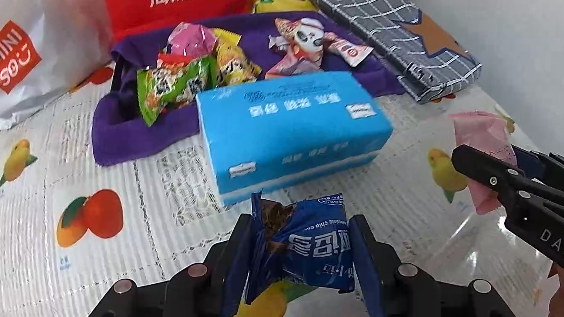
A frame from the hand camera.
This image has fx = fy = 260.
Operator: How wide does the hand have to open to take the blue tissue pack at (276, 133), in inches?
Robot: The width across the blue tissue pack at (276, 133) works out to 4 inches.
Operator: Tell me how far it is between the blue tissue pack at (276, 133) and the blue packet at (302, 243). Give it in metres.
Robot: In the real scene, the blue tissue pack at (276, 133) and the blue packet at (302, 243) are separated by 0.10 metres, point to point.
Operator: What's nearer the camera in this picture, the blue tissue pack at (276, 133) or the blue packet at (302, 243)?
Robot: Between the blue tissue pack at (276, 133) and the blue packet at (302, 243), the one more in the foreground is the blue packet.
